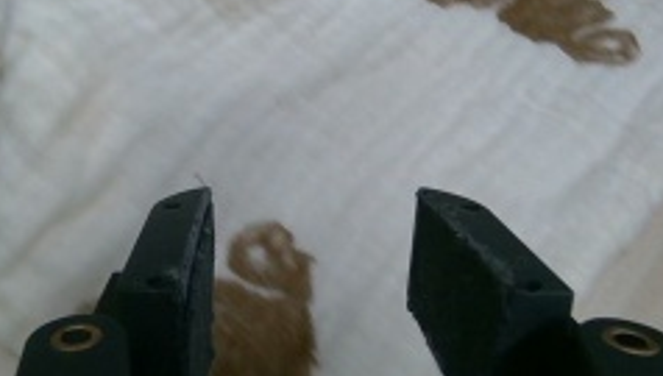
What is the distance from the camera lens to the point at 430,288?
0.095m

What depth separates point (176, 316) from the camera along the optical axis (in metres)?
0.071

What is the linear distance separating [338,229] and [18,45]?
0.115 m

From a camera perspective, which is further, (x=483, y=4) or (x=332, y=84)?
(x=483, y=4)

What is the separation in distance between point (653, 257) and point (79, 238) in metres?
0.162

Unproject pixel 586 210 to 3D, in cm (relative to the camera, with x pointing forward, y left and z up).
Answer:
(18.8, -7.5, -0.7)

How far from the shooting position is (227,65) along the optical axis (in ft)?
0.626

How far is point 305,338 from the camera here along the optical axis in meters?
0.154

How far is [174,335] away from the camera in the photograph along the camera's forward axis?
71mm

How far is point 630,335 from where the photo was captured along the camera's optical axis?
7.2 centimetres

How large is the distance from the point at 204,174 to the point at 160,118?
0.023m

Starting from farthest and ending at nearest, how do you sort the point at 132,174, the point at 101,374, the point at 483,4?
the point at 483,4
the point at 132,174
the point at 101,374

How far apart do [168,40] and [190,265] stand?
0.129 meters

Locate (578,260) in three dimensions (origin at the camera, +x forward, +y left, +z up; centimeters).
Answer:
(17.9, -6.9, -2.1)

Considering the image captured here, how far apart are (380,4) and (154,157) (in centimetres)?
9.8

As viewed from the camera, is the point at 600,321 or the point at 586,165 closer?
the point at 600,321

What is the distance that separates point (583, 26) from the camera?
0.742 ft

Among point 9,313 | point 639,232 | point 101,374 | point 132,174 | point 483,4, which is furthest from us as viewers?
point 483,4

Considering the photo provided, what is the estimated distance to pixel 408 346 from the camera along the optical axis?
0.519 feet

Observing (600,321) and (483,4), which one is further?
(483,4)

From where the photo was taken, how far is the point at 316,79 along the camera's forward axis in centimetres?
19.4

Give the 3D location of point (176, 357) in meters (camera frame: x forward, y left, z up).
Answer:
(0.072, 0.019, -0.021)
